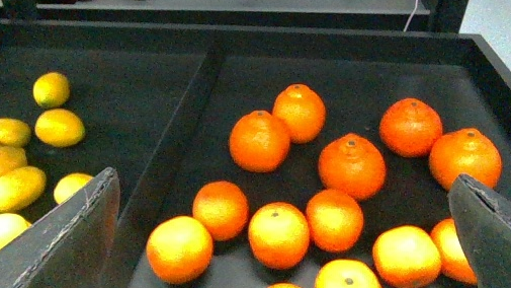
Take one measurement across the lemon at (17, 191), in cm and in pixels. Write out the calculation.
Physical size ≈ 5.5 cm
Opposite edges: (6, 174), (26, 206)
Apparent size = √((26 - 6)² + (206 - 174)²) = 38 px
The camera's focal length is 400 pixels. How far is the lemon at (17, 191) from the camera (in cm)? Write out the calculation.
Depth = focal length × physical size / apparent size = 400 × 5.5 / 38 = 57.9 cm
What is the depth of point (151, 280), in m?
0.49
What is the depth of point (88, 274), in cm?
8.4
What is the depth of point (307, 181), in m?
0.63
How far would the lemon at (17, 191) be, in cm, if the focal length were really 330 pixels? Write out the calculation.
Depth = focal length × physical size / apparent size = 330 × 5.5 / 38 = 47.8 cm
